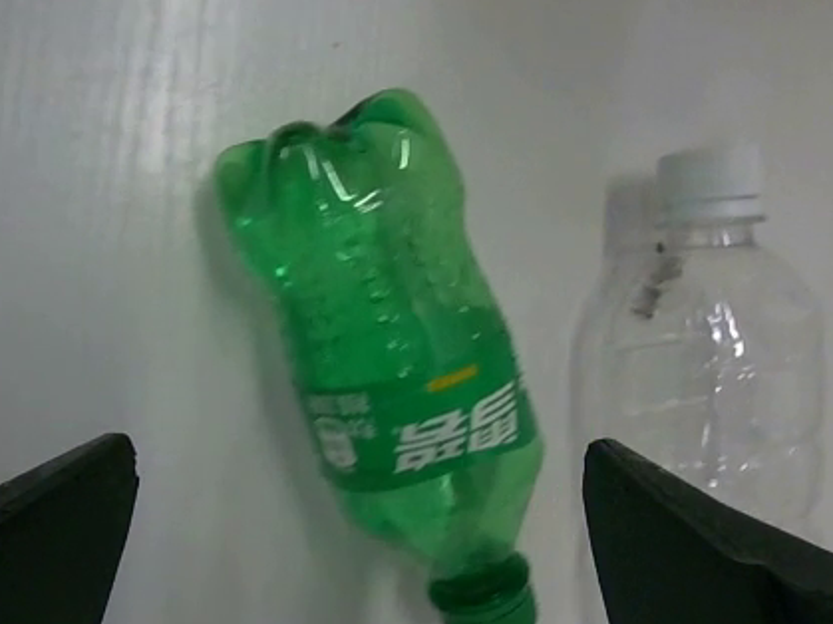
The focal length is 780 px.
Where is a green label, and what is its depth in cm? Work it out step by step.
Location: (400, 434)
Edge pixels: (316, 448), (525, 392)
Apparent span = √((525 - 316)² + (448 - 392)²) = 216 px
Physical span ≈ 5.6 cm
Depth = focal length · physical span / apparent span = 780 · 5.6 / 216 = 20.2 cm
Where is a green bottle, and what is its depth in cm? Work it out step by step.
Location: (342, 211)
Edge pixels: (309, 421), (510, 341)
Apparent span = √((510 - 309)² + (421 - 341)²) = 216 px
Physical span ≈ 5.5 cm
Depth = focal length · physical span / apparent span = 780 · 5.5 / 216 = 19.9 cm
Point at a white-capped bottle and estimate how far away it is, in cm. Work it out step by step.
Location: (696, 370)
Edge pixels: (588, 333), (822, 340)
Apparent span = √((822 - 588)² + (340 - 333)²) = 234 px
Physical span ≈ 7.4 cm
Depth = focal length · physical span / apparent span = 780 · 7.4 / 234 = 24.7 cm
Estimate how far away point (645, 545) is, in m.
0.11
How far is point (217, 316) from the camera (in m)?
0.23
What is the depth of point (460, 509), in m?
0.20
